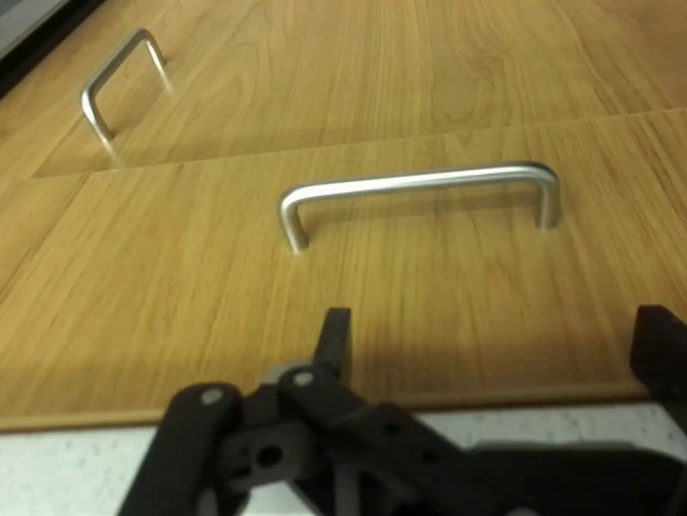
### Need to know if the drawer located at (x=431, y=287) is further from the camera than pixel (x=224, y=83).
nope

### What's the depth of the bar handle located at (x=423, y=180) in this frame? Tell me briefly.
I'd estimate 8.0in.

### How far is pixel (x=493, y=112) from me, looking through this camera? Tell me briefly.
Estimated at 11.3in.

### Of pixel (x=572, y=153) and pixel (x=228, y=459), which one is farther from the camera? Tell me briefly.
Pixel (x=572, y=153) is deeper.

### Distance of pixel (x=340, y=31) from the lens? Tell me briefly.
The depth is 15.3in.

